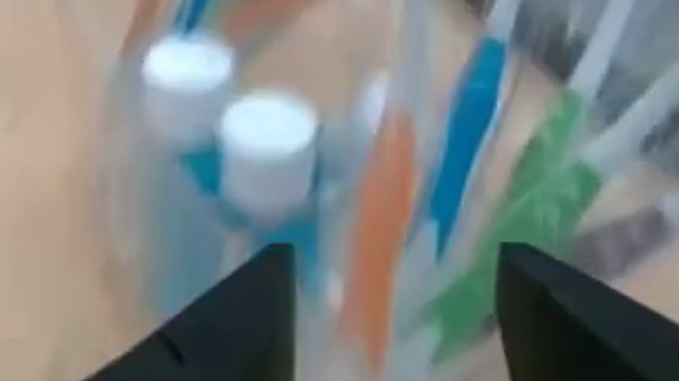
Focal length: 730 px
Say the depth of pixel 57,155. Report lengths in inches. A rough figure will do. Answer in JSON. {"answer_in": 11}
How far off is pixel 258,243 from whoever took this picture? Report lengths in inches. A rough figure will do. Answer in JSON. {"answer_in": 7}
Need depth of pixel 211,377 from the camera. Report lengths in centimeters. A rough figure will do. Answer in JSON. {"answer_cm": 7}
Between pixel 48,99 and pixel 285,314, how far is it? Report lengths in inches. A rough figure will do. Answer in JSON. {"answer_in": 10}
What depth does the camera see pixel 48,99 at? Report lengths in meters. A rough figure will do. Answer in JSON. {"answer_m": 0.30}
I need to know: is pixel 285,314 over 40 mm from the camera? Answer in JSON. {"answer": true}
